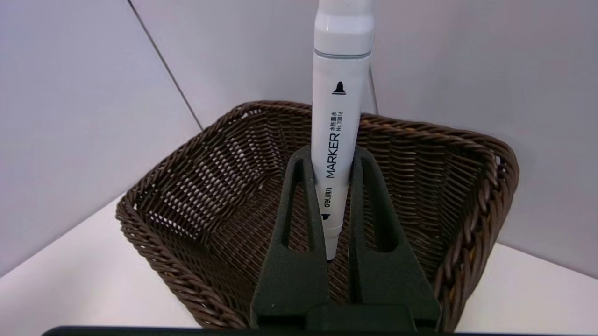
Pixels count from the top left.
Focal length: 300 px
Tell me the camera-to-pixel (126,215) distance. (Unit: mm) ~266 millimeters.
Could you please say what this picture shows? A gripper is holding a white marker upright over a dark brown woven basket on a white surface.
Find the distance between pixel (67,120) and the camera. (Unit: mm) ~438 millimeters.
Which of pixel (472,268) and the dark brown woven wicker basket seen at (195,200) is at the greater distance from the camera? The dark brown woven wicker basket seen at (195,200).
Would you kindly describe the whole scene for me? Two black gripper fingers hold a white marker with black printing on its side. Behind and below it, a dark brown woven basket rests on a white surface. The background is made up of plain, pale panels with thin dark seams.
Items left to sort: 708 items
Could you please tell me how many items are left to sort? 708 items
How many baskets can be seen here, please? There is one basket.
